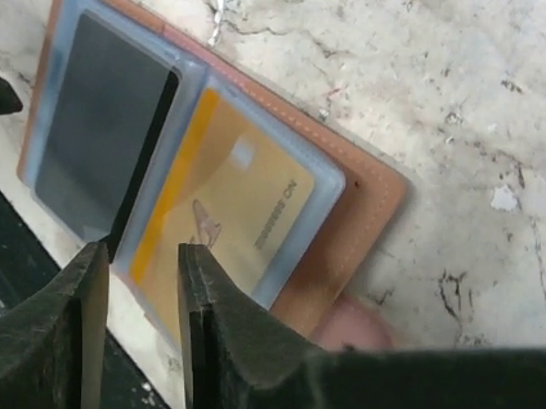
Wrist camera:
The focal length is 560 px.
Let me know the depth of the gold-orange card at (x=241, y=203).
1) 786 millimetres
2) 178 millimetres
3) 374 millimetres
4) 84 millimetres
2
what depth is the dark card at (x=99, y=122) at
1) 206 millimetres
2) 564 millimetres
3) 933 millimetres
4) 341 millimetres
1
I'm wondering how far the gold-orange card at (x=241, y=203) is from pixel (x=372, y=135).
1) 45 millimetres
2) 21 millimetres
1
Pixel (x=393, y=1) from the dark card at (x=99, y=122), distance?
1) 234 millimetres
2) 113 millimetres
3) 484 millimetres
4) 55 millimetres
2
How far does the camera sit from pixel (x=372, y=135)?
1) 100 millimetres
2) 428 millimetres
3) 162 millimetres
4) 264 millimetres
3
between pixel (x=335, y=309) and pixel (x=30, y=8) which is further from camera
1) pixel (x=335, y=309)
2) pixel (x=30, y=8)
2
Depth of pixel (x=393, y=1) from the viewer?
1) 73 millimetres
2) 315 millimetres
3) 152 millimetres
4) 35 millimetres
3
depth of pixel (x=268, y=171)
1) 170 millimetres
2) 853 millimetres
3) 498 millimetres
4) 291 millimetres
1
